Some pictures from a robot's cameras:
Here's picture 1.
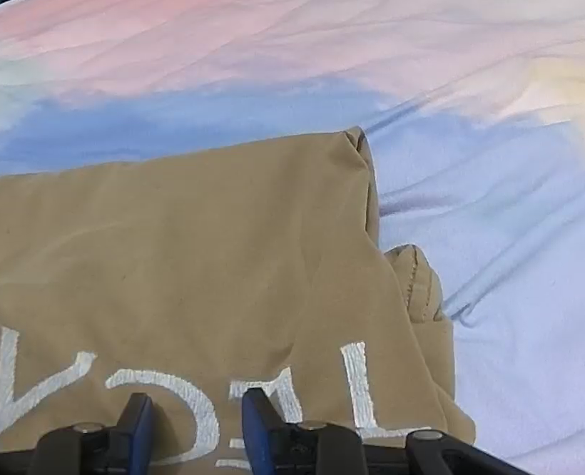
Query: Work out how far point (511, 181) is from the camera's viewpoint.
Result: Around 0.265 meters.
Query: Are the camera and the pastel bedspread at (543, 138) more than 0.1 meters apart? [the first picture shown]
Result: Yes.
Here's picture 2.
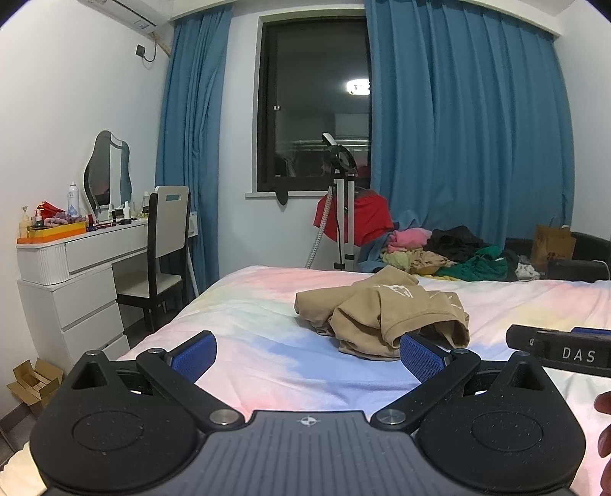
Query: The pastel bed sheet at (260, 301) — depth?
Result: Around 0.600 meters.
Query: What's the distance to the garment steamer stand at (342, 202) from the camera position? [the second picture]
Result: Around 1.202 meters.
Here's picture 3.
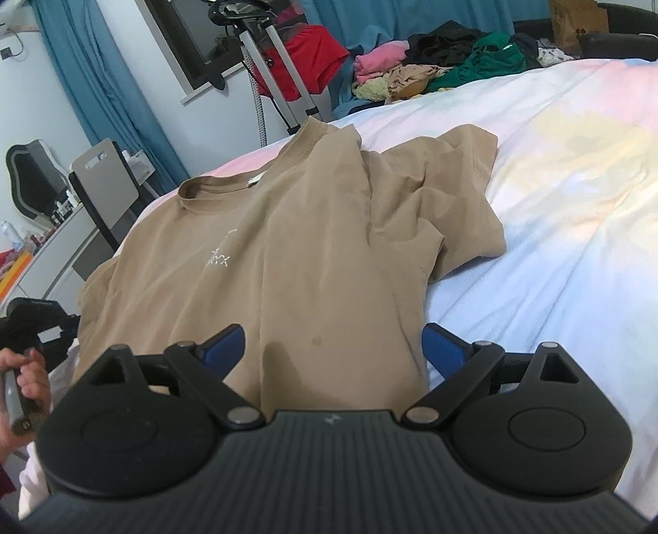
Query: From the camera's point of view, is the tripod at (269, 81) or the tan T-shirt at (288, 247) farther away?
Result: The tripod.
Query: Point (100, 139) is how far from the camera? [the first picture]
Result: Around 0.314 meters.
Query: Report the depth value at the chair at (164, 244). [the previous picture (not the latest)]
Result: Around 1.271 meters.
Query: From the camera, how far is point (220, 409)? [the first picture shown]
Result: Around 0.130 meters.
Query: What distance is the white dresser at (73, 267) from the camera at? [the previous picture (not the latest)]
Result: Around 0.797 meters.
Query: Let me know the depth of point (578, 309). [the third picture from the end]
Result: Around 0.202 meters.
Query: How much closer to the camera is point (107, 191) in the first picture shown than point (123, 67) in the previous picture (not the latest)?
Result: 0.952 meters.
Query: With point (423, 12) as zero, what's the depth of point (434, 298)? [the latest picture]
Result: Around -0.833 meters.
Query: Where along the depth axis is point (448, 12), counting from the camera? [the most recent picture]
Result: Around 0.991 meters.
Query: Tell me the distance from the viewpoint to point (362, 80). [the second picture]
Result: Around 1.611 meters.
